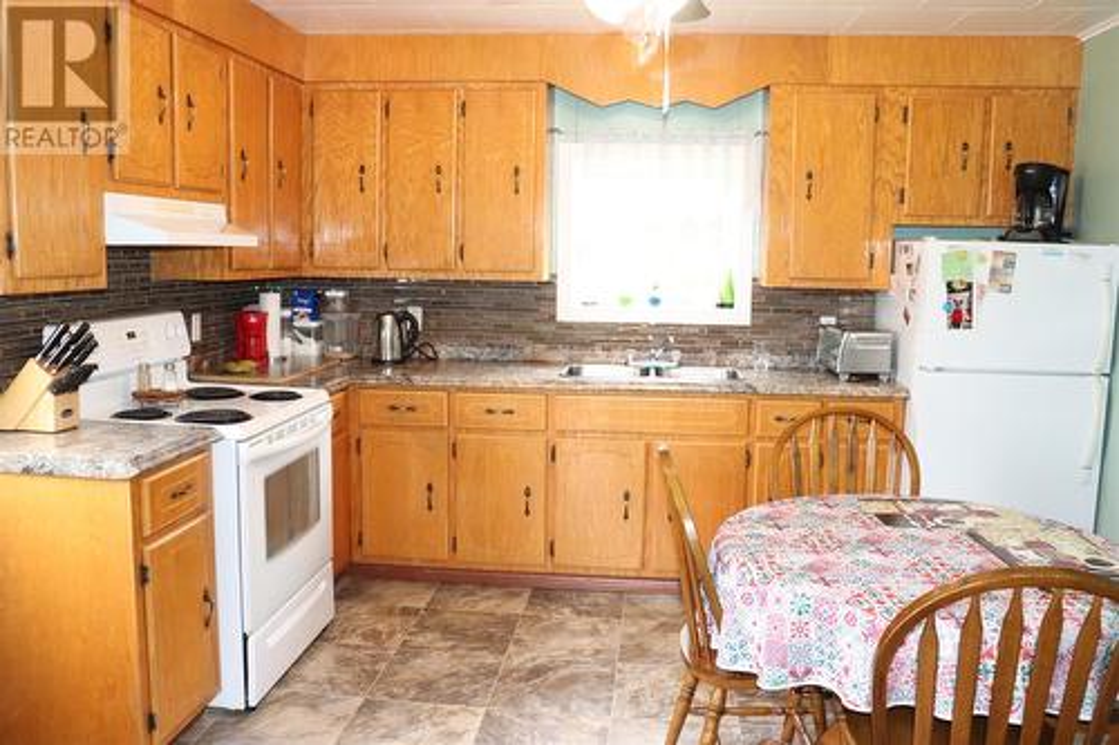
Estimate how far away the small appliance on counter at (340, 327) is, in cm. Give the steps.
Endpoints: (339, 288), (339, 358)
True span ≈ 33.6 cm
Span in pixels = 358 − 288 = 70 px
Focal length ≈ 950 px
Depth = focal length × true span ÷ span in pixels = 950 × 33.6 ÷ 70 = 456.0 cm
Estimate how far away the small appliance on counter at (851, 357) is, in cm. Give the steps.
Endpoints: (816, 354), (895, 354)
True span ≈ 32.6 cm
Span in pixels = 895 − 816 = 79 px
Depth = focal length × true span ÷ span in pixels = 950 × 32.6 ÷ 79 = 392.0 cm
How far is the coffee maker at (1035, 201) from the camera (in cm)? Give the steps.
Endpoints: (1035, 161), (1035, 241)
True span ≈ 31.3 cm
Span in pixels = 241 − 161 = 80 px
Depth = focal length × true span ÷ span in pixels = 950 × 31.3 ÷ 80 = 371.7 cm
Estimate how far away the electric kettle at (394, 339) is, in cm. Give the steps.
Endpoints: (396, 309), (396, 363)
True span ≈ 24.4 cm
Span in pixels = 363 − 309 = 54 px
Depth = focal length × true span ÷ span in pixels = 950 × 24.4 ÷ 54 = 429.3 cm
